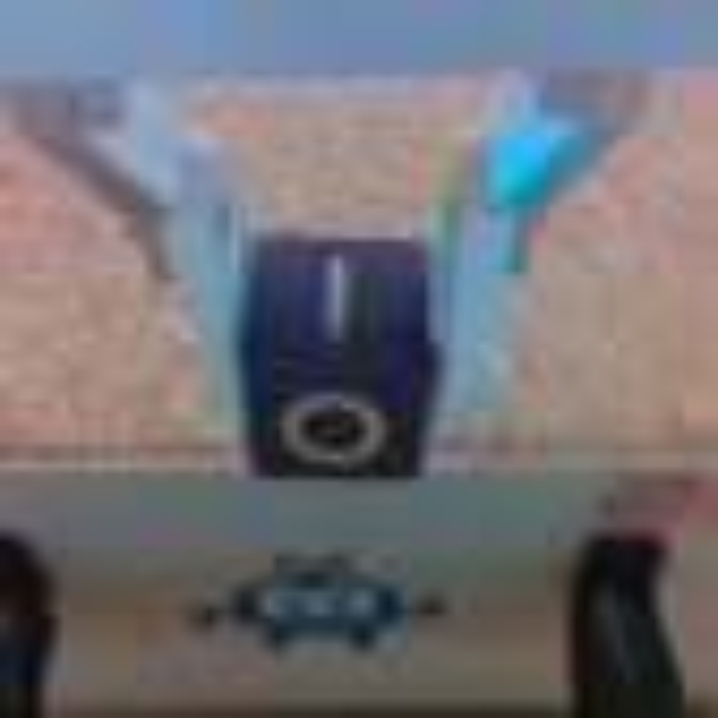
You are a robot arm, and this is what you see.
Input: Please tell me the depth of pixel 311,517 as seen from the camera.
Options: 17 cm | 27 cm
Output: 27 cm
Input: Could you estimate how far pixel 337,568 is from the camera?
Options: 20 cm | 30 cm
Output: 30 cm
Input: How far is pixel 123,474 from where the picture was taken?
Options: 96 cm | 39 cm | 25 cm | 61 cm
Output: 25 cm
